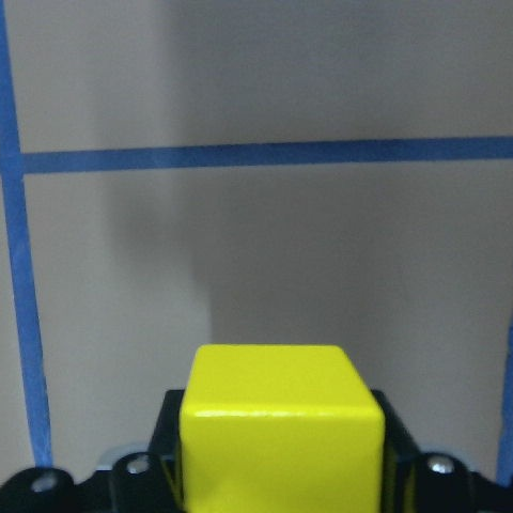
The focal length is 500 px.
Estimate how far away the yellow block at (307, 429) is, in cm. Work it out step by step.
Actual size ≈ 5.2 cm
Opposite edges: (180, 429), (383, 429)
Size in the image = 383 - 180 = 203 px
Depth = focal length * actual size / size in the image = 500 * 5.2 / 203 = 12.8 cm
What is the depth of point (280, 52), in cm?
22.2
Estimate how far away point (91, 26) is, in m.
0.223
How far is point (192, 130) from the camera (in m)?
0.230
